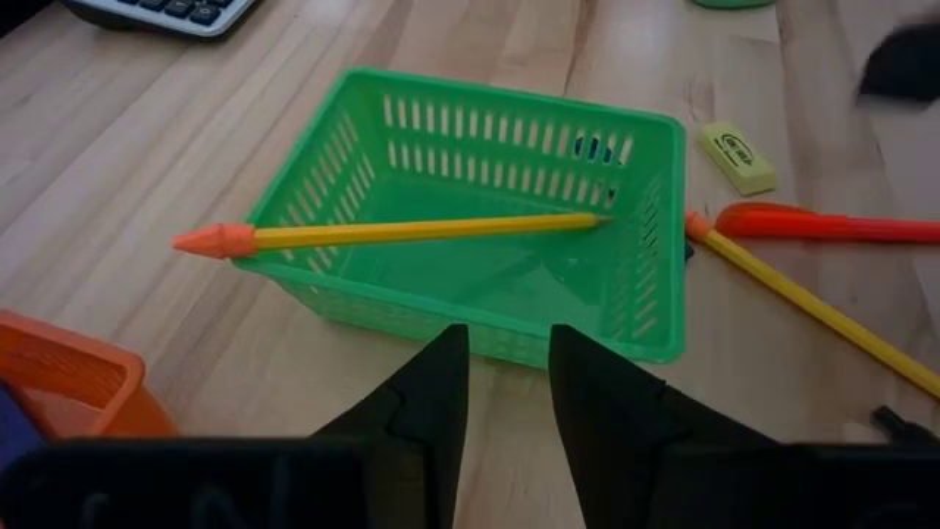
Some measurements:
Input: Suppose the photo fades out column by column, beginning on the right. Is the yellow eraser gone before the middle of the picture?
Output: Yes
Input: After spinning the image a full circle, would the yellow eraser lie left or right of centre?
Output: Right
